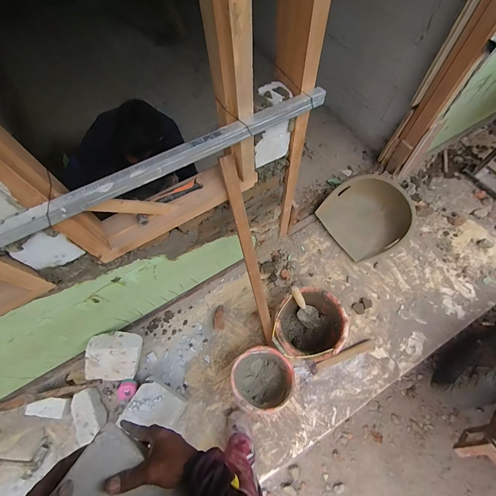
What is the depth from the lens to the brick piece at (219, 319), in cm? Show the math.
Edge pixels: (219, 305), (218, 329)
True size across the view ≈ 11.6 cm
Apparent size = √((219 - 218)² + (329 - 305)²) = 24 px
Focal length ≈ 280 px
Depth = focal length · true size / apparent size = 280 · 11.6 / 24 = 135.3 cm
